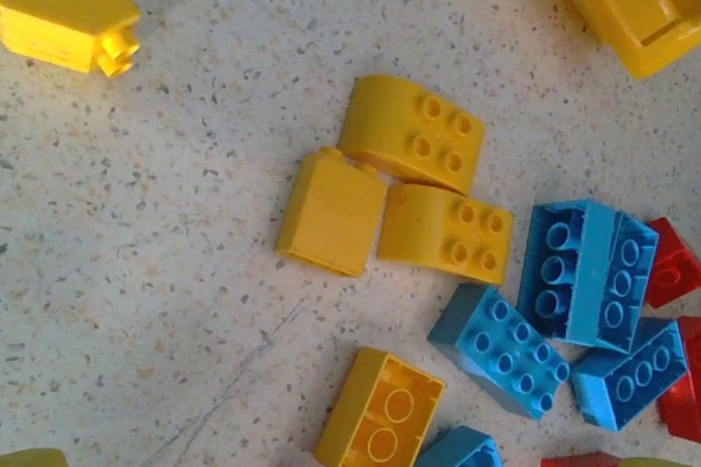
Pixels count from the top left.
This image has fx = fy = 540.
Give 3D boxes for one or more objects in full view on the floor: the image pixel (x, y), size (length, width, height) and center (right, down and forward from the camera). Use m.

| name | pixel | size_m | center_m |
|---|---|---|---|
| yellow toy brick | [396, 126] | [0.055, 0.034, 0.023] | [0.025, -0.037, 0.223] |
| yellow toy brick | [445, 230] | [0.055, 0.032, 0.022] | [0.040, 0.001, 0.229] |
| blue toy brick | [478, 329] | [0.064, 0.034, 0.024] | [0.065, 0.054, 0.239] |

